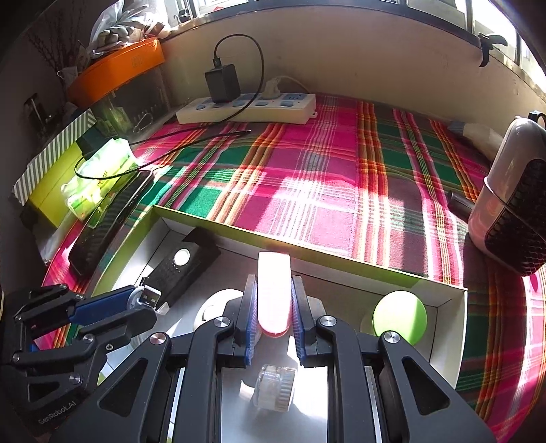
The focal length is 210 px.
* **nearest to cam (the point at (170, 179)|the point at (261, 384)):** the point at (261, 384)
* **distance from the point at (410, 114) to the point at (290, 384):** 0.425 meters
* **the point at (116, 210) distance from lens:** 0.203 meters
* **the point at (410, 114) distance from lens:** 0.280 meters
